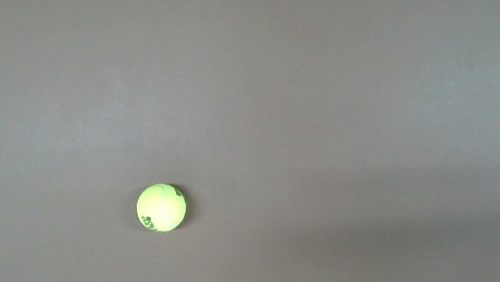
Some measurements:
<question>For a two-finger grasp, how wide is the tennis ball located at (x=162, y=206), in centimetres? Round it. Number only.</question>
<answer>7</answer>
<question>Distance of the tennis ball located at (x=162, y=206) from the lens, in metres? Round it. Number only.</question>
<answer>0.58</answer>
